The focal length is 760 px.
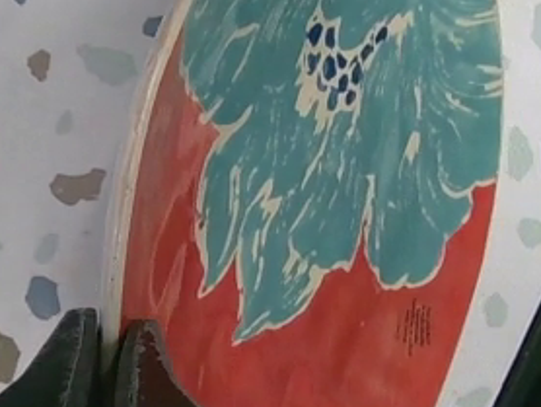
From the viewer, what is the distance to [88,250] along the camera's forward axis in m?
0.26

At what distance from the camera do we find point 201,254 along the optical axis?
0.17 m

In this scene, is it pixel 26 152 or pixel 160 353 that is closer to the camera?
pixel 160 353

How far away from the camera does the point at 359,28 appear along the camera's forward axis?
0.670ft

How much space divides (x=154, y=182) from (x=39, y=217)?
4.88 inches

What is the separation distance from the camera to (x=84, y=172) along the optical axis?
258mm

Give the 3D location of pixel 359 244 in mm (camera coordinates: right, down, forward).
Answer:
(24, 12, 222)

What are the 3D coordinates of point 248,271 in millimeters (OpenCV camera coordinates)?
(-6, 17, 188)

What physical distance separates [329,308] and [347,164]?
41 millimetres

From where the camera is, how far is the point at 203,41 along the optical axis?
0.492ft

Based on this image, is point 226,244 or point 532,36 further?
point 532,36

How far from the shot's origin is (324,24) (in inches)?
7.55

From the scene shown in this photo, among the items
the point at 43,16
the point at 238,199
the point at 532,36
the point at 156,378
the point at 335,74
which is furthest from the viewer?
the point at 532,36

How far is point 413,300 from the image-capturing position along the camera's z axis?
241mm

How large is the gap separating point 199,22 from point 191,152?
2.8 cm

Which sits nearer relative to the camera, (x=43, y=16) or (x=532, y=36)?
(x=43, y=16)

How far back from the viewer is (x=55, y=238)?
0.841 feet

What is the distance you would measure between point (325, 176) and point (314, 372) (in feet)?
0.18

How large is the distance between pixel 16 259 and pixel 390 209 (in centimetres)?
12.5

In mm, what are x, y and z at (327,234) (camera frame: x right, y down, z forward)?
(15, 8, 211)

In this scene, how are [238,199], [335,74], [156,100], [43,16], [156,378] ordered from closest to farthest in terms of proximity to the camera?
[156,378], [156,100], [238,199], [335,74], [43,16]

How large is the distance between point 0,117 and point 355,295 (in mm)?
129

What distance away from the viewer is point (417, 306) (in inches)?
9.51
